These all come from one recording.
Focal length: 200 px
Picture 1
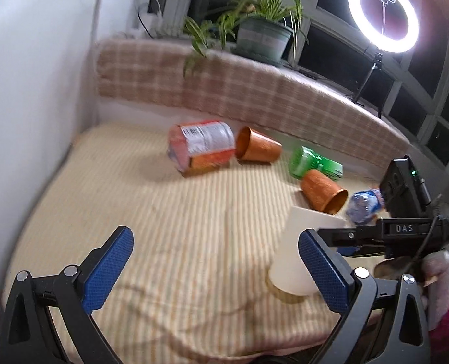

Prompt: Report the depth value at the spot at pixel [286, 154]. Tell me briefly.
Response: Depth: 19.1 inches.

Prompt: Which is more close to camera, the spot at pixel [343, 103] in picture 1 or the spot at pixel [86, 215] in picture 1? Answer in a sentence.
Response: The spot at pixel [86, 215] in picture 1 is nearer.

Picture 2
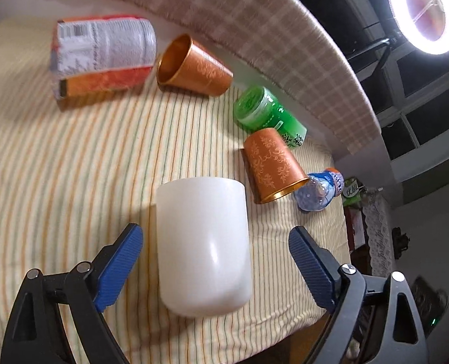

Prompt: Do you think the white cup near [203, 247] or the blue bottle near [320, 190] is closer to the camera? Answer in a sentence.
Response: The white cup is closest.

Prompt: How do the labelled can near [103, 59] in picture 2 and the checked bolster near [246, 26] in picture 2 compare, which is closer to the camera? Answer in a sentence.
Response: The closer one is the labelled can.

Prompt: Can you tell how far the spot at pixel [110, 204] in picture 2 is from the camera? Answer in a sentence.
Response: The spot at pixel [110, 204] in picture 2 sits about 5.8 inches away.

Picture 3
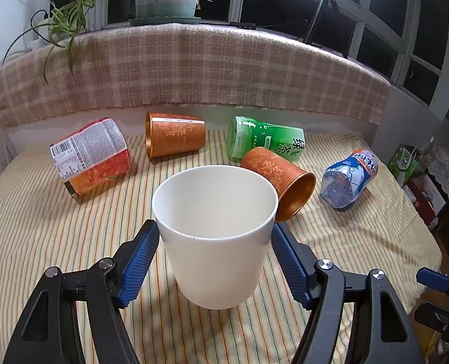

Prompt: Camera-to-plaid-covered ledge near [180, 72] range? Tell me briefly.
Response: Looks like 10.5 inches.

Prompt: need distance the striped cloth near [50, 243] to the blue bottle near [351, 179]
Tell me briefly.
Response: approx 15.6 inches

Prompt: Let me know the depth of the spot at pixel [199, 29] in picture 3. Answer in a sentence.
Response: It's about 8.9 inches away.

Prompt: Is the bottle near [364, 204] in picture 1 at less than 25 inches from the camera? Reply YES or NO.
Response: YES.

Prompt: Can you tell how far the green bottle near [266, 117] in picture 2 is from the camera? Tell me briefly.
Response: Estimated at 10.6 inches.

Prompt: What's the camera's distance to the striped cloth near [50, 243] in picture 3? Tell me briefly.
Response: Roughly 6.4 inches from the viewpoint.

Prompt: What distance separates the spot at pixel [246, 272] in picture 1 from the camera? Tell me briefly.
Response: Approximately 9.3 inches.

